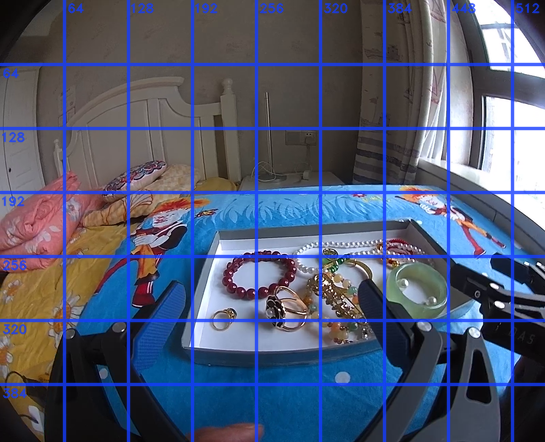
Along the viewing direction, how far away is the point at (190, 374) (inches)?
5.1 inches

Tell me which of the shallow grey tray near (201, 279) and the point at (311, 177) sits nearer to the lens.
the shallow grey tray near (201, 279)

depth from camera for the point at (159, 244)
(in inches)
11.8 inches

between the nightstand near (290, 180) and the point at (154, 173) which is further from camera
the nightstand near (290, 180)

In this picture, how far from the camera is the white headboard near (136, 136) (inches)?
38.5 inches

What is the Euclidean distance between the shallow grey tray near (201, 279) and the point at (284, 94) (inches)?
42.6 inches

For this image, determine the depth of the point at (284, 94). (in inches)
38.1 inches

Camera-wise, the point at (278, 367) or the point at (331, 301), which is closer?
the point at (278, 367)

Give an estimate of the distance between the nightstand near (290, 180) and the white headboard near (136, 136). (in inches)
37.1 inches

